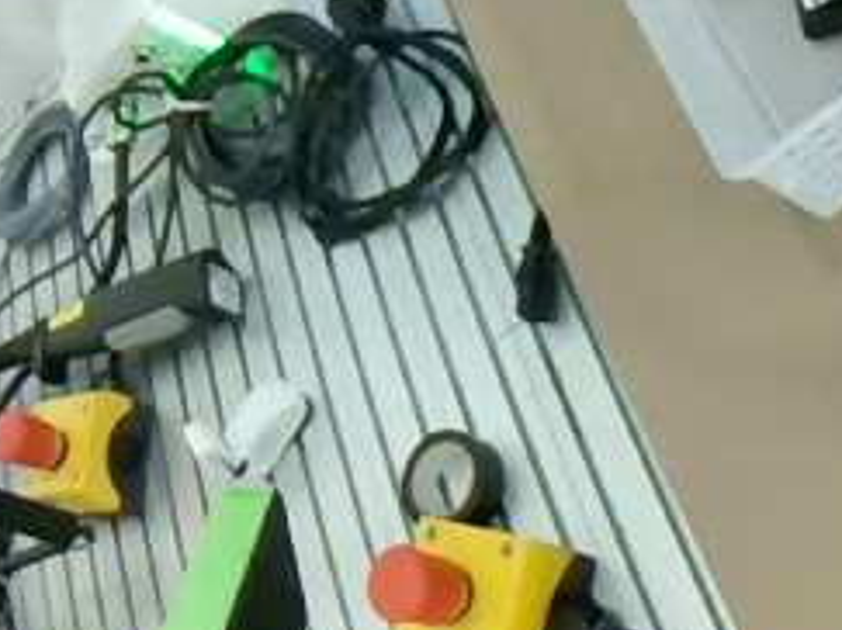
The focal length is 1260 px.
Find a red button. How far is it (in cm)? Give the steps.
Position in the image: (403, 586)
Opposite edges: (369, 583), (469, 583)
Size in the image = 469 - 369 = 100 px
Actual size ~ 4.8 cm
Distance = focal length * actual size / size in the image = 1260 * 4.8 / 100 = 60.5 cm
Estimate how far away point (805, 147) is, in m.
0.425
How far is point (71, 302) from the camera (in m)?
0.932
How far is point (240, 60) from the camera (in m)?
0.902
